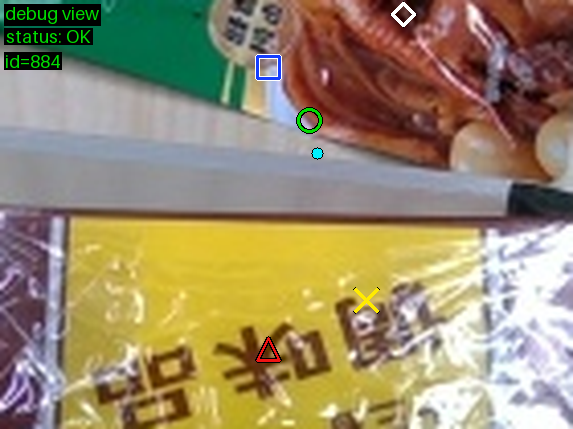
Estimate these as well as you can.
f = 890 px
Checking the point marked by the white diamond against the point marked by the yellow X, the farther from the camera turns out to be the point marked by the white diamond.
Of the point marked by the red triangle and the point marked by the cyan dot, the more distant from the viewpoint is the point marked by the cyan dot.
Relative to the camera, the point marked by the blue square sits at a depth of 0.250 m.
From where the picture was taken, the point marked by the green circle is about 0.248 m away.
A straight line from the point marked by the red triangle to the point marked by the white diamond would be 0.201 m long.
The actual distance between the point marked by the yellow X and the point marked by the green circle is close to 0.174 m.
